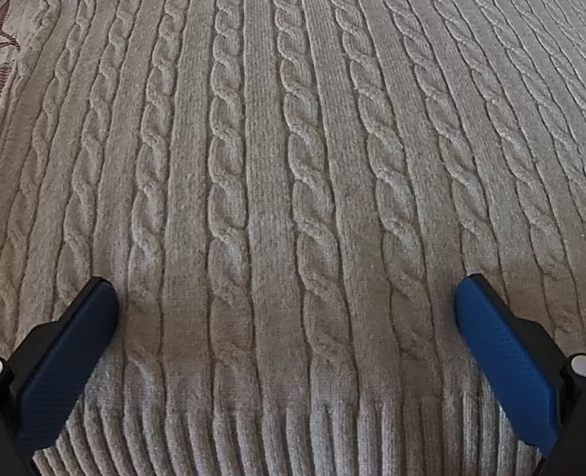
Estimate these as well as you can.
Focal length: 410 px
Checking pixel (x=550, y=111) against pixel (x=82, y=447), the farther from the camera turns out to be pixel (x=550, y=111).
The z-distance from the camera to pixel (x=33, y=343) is 7.6 cm.
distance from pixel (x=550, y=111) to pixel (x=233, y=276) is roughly 14.5 cm
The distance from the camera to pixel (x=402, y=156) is 13.2 cm.
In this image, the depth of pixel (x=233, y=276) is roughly 11.7 cm.
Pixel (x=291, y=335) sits 11.0 cm from the camera.
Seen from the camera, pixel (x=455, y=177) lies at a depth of 13.0 cm.
